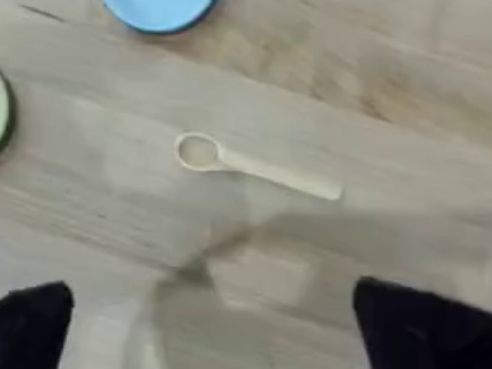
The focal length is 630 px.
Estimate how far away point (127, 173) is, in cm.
40.8
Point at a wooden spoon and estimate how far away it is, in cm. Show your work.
Location: (255, 168)
Edge pixels: (175, 146), (337, 182)
Apparent size = √((337 − 175)² + (182 − 146)²) = 166 px
Actual size ≈ 10.7 cm
Depth = focal length × actual size ÷ apparent size = 630 × 10.7 ÷ 166 = 40.6 cm
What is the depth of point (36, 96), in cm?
41.0
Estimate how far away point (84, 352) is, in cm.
41.1
